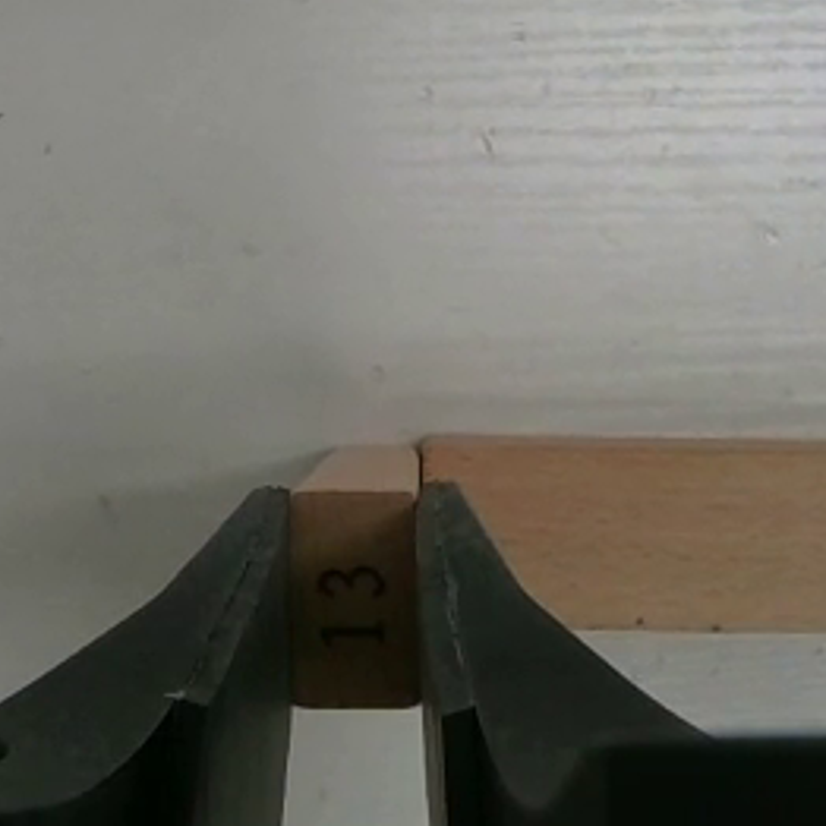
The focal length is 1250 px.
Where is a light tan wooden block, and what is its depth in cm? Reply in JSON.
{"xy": [673, 534], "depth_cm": 20.1}
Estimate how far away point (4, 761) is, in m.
0.071
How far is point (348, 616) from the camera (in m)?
0.140
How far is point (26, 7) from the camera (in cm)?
20.9
